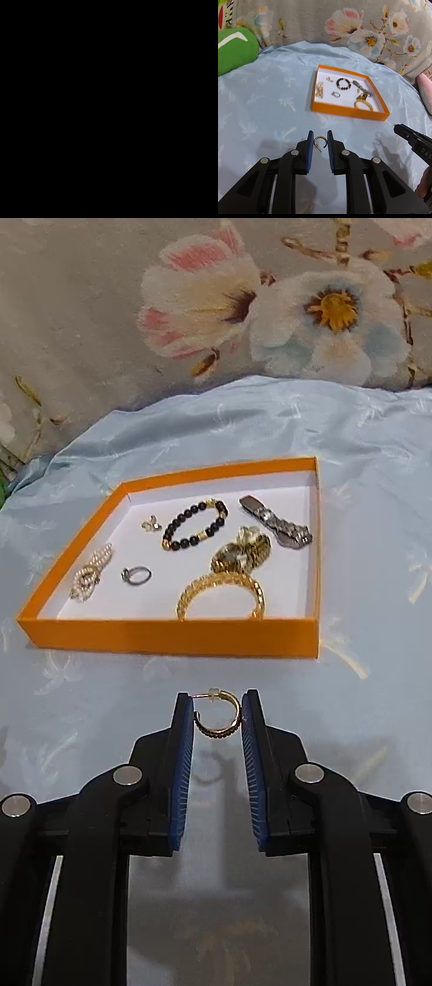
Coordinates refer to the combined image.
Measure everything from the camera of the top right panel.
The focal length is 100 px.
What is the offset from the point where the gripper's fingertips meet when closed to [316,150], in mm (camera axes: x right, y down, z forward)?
(-8, 41, 33)

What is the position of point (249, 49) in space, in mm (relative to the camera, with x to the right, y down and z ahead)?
(-353, -272, 320)

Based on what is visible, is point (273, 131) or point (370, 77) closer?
point (273, 131)

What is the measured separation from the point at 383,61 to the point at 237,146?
78.0cm

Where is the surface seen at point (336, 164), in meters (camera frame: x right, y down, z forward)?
(0.009, 0.046, 0.071)

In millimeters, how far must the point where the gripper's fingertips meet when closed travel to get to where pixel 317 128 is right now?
68

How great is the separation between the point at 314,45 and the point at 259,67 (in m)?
0.28

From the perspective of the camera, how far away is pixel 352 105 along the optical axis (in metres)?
0.27

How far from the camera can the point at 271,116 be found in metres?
0.19

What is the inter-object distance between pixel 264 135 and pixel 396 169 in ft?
0.94

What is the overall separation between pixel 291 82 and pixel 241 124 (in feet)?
0.61

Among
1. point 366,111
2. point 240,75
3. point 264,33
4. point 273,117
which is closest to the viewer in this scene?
point 273,117

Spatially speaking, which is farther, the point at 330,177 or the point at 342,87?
the point at 342,87

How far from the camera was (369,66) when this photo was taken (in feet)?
1.47

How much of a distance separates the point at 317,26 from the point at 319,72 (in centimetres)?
26.3

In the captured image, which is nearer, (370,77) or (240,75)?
(240,75)

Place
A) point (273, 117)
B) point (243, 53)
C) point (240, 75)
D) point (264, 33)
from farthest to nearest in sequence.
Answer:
point (264, 33) > point (243, 53) > point (240, 75) > point (273, 117)

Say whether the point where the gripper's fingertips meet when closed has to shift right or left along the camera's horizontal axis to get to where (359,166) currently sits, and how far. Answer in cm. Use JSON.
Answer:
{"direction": "right", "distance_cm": 3.3}

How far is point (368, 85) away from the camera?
0.36 metres

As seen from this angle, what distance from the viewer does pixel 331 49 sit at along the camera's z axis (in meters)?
0.42

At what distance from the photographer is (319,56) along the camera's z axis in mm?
432

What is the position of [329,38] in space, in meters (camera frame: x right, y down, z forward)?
(0.028, -0.354, 0.438)

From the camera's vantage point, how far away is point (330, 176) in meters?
0.14

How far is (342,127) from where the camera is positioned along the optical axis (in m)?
0.21

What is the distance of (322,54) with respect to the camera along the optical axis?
1.418 feet

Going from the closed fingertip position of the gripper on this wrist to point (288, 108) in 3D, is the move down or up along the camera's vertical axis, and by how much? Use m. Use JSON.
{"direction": "up", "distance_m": 0.031}
